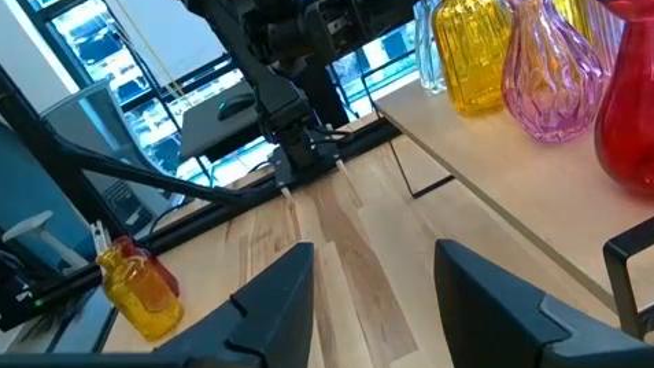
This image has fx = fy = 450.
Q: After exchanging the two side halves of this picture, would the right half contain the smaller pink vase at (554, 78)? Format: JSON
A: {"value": "no"}
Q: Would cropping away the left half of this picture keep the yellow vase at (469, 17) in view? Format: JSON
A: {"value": "yes"}
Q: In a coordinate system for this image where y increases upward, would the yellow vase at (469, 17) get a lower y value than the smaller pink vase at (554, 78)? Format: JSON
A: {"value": "no"}
